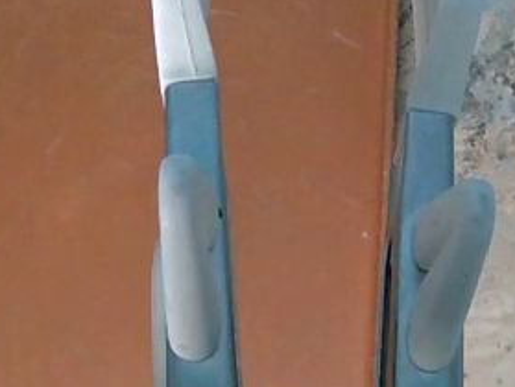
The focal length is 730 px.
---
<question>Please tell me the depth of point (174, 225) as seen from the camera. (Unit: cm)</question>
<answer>Somewhere near 8.4 centimeters.</answer>
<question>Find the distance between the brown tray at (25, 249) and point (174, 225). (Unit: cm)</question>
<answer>About 26.9 centimeters, straight-line.</answer>
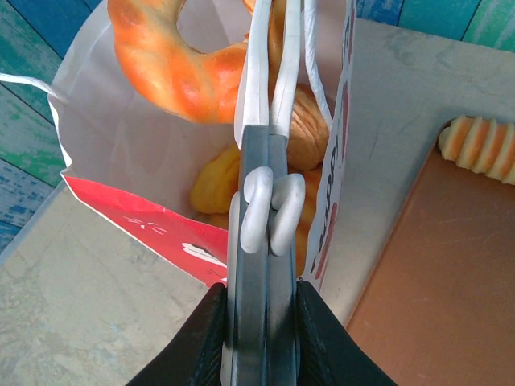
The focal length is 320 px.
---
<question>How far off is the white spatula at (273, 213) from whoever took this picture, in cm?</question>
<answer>The depth is 9.0 centimeters.</answer>
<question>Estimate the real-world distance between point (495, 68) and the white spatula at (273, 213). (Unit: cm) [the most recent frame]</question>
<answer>approx 48.1 centimeters</answer>
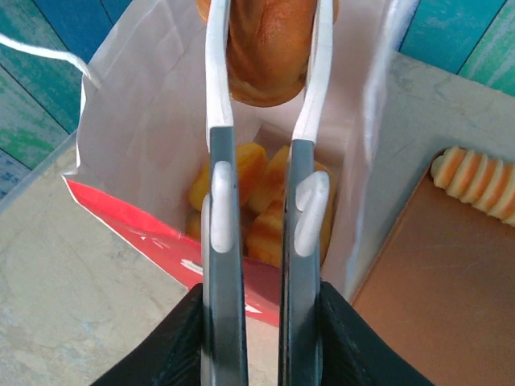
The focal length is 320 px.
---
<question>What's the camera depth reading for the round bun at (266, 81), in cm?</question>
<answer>The round bun at (266, 81) sits about 11.9 centimeters away.</answer>
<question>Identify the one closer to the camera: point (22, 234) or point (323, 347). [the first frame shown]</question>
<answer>Point (323, 347) sits closer.</answer>
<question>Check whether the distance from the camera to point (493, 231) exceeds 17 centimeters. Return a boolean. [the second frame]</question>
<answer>true</answer>
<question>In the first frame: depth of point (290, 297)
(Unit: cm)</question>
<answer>Roughly 28.6 centimeters.</answer>
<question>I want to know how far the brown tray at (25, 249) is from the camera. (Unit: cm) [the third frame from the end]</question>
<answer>Looks like 33.5 centimeters.</answer>
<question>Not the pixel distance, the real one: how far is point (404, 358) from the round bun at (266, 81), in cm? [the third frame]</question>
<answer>About 31.7 centimeters, straight-line.</answer>
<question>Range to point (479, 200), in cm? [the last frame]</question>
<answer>That's 35.0 centimeters.</answer>
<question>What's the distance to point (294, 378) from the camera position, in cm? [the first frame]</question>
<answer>It's about 28.3 centimeters away.</answer>
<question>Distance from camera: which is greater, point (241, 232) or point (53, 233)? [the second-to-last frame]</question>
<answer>Point (53, 233), it's more distant.</answer>
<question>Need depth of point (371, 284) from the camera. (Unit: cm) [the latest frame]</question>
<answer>Estimated at 34.3 centimeters.</answer>
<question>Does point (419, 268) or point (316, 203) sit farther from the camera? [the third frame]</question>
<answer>Probably point (419, 268).</answer>
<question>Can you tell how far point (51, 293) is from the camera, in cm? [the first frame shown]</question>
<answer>It's roughly 32.7 centimeters from the lens.</answer>
